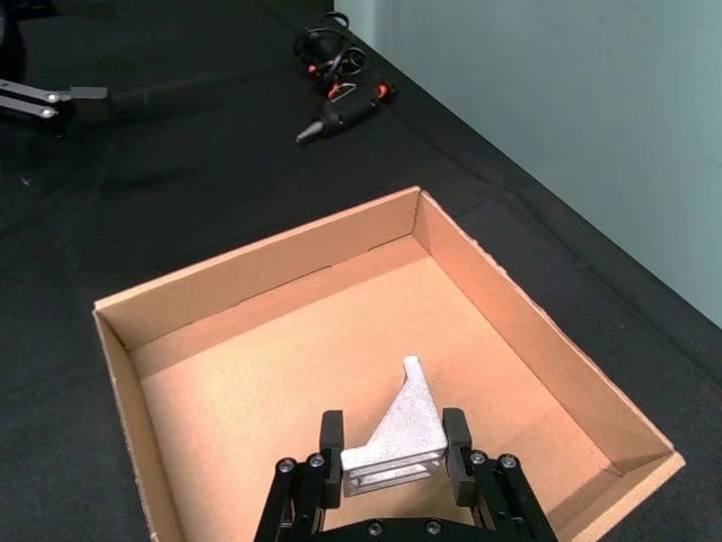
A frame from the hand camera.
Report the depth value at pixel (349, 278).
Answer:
29.1 cm.
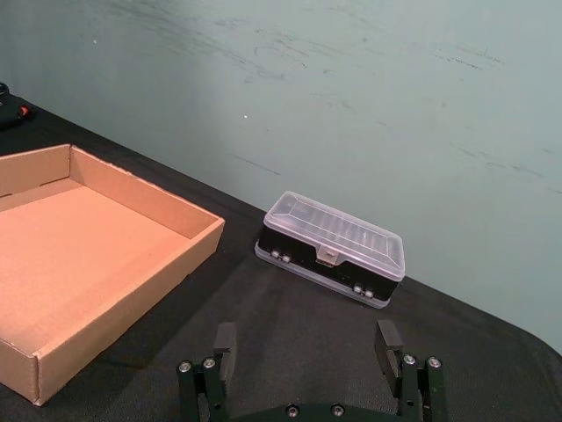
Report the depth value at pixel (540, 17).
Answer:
50.7 cm.
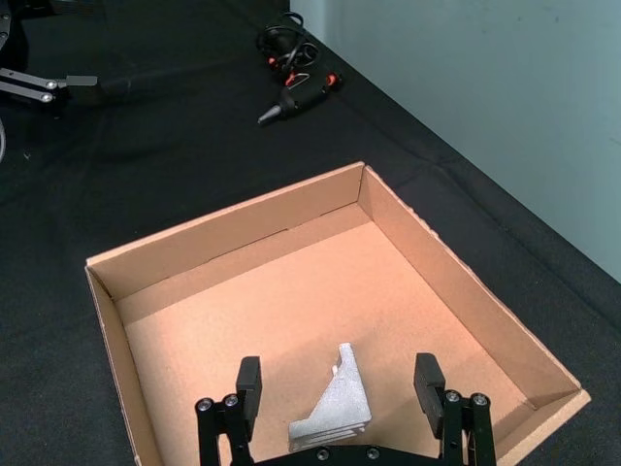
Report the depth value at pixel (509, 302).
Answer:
26.9 cm.
